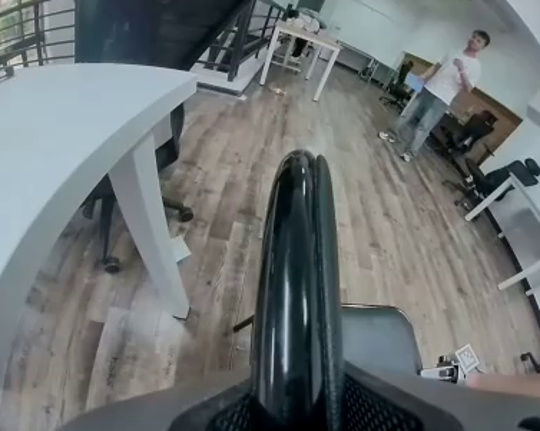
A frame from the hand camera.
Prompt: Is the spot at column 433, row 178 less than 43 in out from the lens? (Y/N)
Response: N.

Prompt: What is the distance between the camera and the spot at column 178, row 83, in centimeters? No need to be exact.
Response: 22 cm.

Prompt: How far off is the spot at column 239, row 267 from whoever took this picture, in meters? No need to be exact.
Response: 0.94 m.

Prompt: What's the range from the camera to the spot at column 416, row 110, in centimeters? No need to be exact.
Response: 214 cm.

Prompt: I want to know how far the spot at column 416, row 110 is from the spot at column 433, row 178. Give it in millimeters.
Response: 863 mm.

